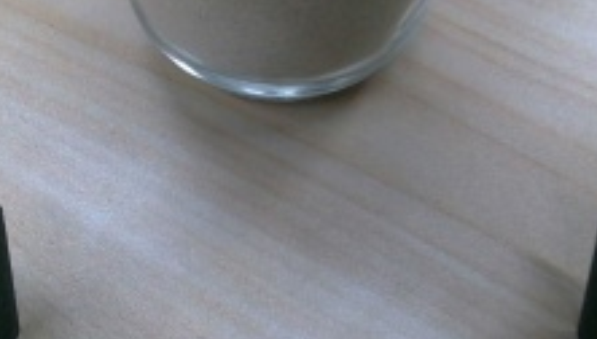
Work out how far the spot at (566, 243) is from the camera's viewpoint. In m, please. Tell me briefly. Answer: That's 0.141 m.
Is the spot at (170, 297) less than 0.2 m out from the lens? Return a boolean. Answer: true
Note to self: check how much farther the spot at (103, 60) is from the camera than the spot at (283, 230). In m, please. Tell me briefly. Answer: Just about 0.021 m.
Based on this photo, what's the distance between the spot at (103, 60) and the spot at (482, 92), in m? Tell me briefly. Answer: I'd say 0.103 m.
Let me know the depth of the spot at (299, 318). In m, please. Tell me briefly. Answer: Somewhere near 0.128 m.
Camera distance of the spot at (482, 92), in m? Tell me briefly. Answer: Roughly 0.161 m.
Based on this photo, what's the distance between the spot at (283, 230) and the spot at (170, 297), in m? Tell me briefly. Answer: The distance is about 0.030 m.
